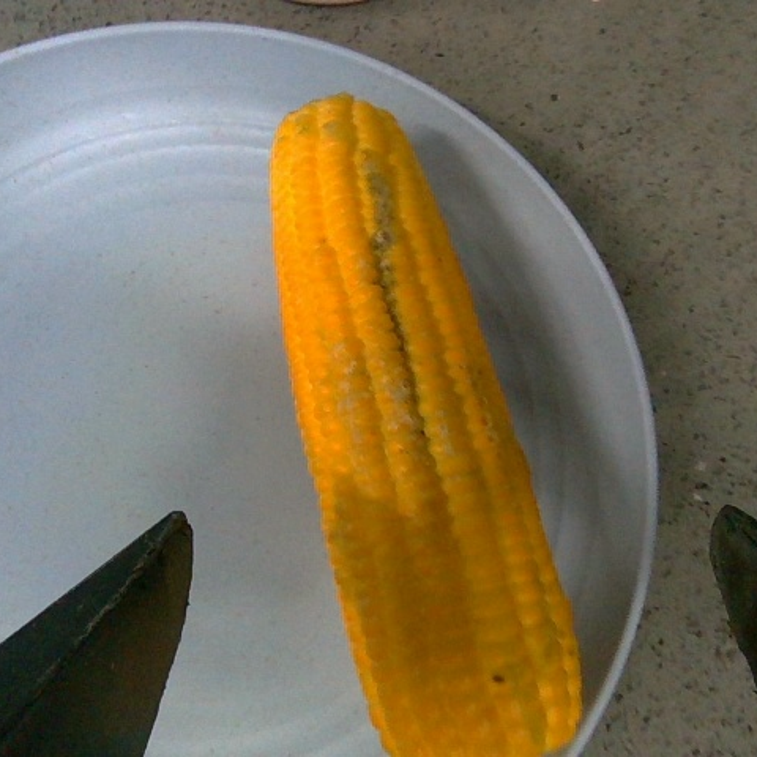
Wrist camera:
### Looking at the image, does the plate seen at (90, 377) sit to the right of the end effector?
nope

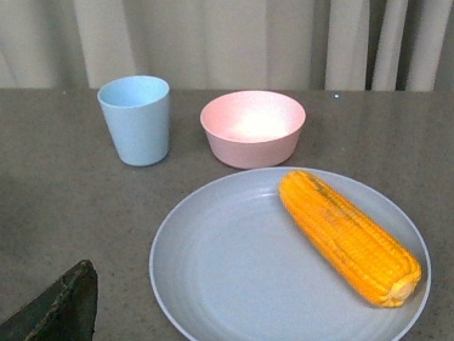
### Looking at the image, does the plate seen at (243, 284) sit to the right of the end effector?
nope

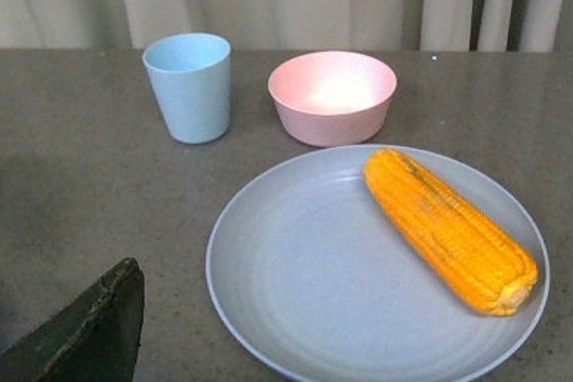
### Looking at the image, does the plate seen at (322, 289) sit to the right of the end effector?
nope

